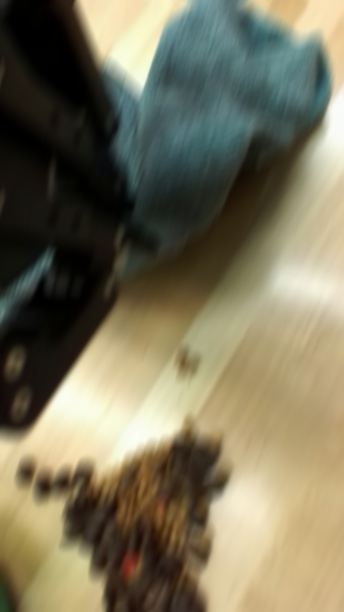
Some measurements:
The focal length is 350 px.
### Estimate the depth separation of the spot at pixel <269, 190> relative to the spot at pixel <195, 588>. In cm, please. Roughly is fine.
5

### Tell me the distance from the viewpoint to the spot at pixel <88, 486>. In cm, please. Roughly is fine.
20

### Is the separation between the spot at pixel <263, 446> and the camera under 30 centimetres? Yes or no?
Yes

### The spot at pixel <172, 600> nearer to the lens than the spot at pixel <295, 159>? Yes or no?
Yes

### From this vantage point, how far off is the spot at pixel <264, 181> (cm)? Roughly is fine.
22

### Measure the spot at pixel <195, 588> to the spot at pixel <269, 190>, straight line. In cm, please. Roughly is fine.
22

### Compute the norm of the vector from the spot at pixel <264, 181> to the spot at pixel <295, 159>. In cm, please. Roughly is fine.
2

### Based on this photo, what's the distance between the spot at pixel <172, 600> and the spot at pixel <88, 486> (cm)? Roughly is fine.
7

